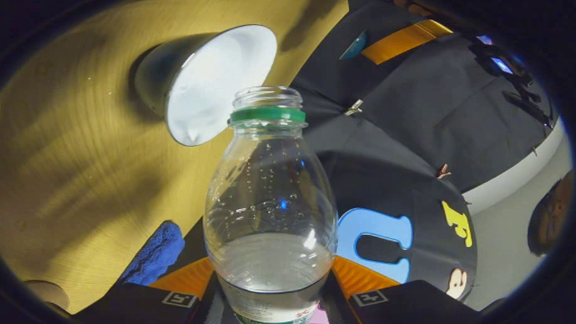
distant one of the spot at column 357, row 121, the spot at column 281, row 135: the spot at column 357, row 121
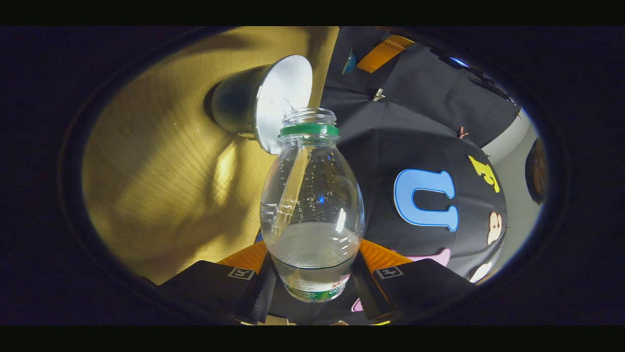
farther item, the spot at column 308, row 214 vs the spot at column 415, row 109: the spot at column 415, row 109
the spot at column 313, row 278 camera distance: 0.082 metres
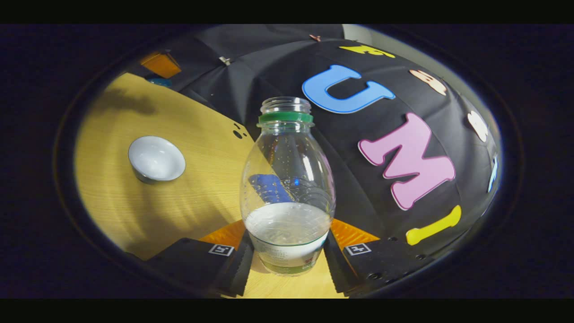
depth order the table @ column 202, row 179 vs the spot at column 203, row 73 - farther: the spot at column 203, row 73
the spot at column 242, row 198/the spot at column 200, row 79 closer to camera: the spot at column 242, row 198
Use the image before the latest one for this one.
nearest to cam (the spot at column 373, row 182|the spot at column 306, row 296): the spot at column 306, row 296
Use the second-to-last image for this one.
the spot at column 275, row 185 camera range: 0.082 metres
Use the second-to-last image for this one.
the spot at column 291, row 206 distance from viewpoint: 0.078 metres
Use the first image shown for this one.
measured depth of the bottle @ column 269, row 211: 0.078 metres
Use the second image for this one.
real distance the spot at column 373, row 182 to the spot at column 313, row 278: 0.494 metres
